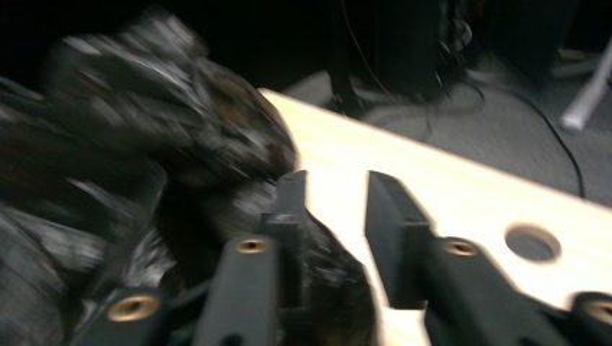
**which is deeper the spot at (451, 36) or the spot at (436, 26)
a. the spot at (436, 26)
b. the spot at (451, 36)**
b

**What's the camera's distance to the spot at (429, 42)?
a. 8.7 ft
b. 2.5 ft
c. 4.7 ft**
c

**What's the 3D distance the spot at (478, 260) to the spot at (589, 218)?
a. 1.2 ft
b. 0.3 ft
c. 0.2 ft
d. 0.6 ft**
a

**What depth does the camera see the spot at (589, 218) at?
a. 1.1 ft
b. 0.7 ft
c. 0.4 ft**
a

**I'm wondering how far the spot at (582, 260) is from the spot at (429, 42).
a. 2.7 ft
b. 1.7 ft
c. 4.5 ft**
c

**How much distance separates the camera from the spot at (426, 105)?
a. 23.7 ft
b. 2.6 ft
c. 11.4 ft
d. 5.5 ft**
d

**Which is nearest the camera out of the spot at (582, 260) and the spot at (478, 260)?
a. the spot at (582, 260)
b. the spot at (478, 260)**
b

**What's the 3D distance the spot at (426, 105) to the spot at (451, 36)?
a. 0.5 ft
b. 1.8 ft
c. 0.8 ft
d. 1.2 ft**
d

